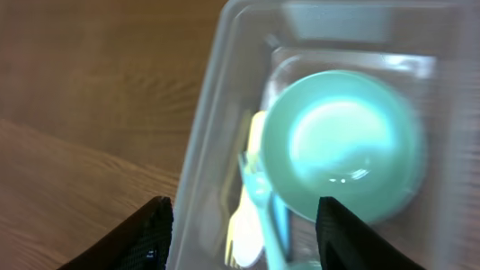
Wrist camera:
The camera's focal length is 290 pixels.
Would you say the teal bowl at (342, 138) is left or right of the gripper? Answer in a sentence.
Horizontally, the teal bowl is offset from the gripper to the right.
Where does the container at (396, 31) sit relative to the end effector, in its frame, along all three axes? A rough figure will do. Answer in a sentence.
To touch the container, the robot must shift its gripper 13 centimeters right, 3 centimeters up and 17 centimeters forward.
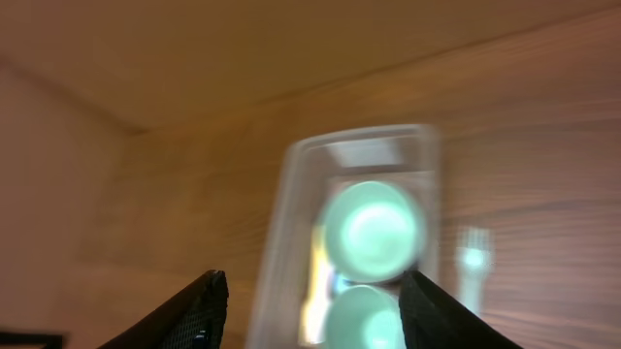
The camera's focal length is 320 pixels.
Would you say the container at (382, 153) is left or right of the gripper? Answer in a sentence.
Horizontally, the container is offset from the gripper to the right.
